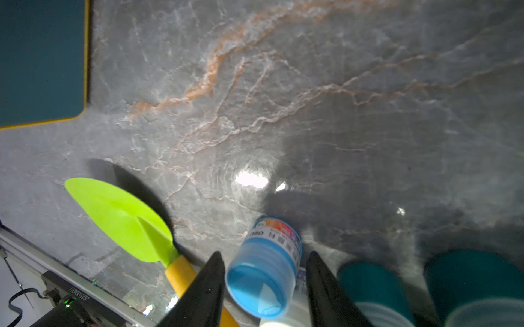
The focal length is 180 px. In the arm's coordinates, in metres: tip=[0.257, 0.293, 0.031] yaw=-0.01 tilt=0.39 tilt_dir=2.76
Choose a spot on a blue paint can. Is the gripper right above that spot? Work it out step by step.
Blue paint can: at (264, 277)
Going straight down, the gripper lands at: (264, 263)
Gap right in the picture ≈ 0.004 m
Gap up in the picture ≈ 0.004 m
Picture right, in the arm's axes = (cos(yaw), sin(yaw)) = (cos(-0.01), sin(-0.01)) = (1.000, -0.010)
Picture up, in the arm's axes = (-sin(yaw), cos(yaw)) = (0.010, 1.000)
Move = gap right * picture right + gap up * picture up = 0.004 * (1.000, -0.010) + 0.004 * (0.010, 1.000) = (0.004, 0.004) m
Target = tip + move = (0.257, 0.293) + (0.004, 0.004) = (0.261, 0.297) m
Length of the move = sqrt(0.004^2 + 0.004^2) = 0.006 m
Lined up (within 0.02 m)? 0.006 < 0.02, so yes
